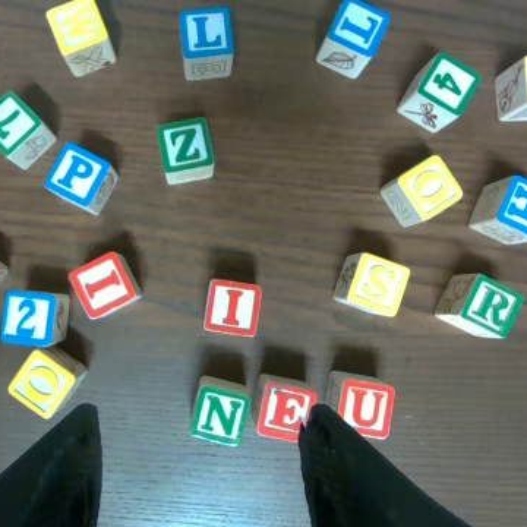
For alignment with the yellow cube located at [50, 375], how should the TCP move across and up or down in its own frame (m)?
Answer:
0.083 left and 0.104 down
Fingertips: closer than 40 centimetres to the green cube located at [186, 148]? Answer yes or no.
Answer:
yes
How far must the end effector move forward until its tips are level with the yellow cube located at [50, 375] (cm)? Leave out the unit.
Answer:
14.4
